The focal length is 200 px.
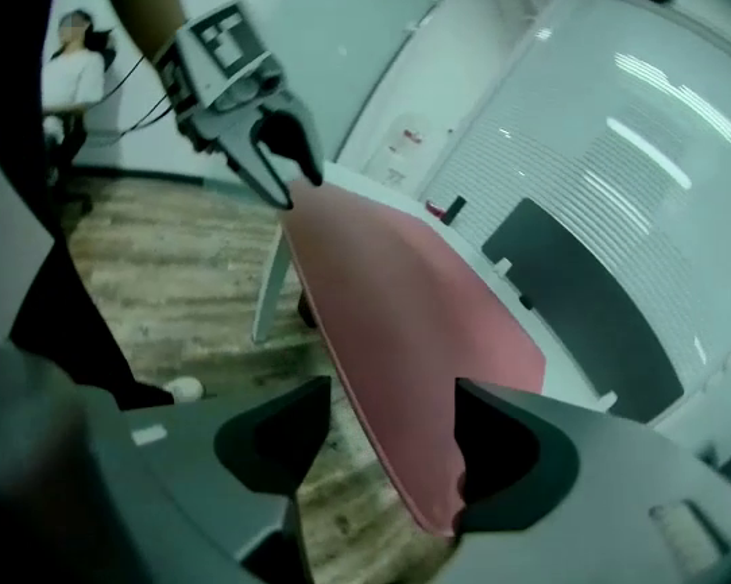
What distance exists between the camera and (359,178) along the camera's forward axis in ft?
1.72

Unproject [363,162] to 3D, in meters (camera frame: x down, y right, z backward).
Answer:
(-1.289, -0.043, -1.824)

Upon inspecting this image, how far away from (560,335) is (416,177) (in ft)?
6.54

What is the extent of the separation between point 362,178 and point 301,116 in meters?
0.41

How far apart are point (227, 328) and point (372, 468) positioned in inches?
34.05

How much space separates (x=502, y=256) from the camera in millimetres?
554

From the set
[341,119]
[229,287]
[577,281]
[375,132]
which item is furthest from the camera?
[375,132]

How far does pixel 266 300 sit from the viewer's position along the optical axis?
2.272 ft

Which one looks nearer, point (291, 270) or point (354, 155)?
point (291, 270)

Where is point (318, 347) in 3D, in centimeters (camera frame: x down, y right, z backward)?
(27.7, -23.5, -100.8)

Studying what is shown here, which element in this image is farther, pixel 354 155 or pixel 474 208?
pixel 354 155

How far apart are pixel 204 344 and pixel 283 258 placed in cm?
55.7

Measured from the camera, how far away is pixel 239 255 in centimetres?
114.9

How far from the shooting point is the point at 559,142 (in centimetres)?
38.3

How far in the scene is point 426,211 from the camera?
2.252 ft

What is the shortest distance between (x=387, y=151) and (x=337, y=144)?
552 millimetres

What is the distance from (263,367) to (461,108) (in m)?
2.76

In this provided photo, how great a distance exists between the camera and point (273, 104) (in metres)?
0.14

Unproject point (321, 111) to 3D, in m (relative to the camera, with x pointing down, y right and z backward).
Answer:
(-1.244, -0.338, -1.123)

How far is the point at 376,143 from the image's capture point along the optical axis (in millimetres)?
1701

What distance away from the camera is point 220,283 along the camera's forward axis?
37.86 inches

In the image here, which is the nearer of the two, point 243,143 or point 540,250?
point 243,143

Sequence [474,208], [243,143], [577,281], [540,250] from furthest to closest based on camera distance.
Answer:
[474,208]
[540,250]
[577,281]
[243,143]
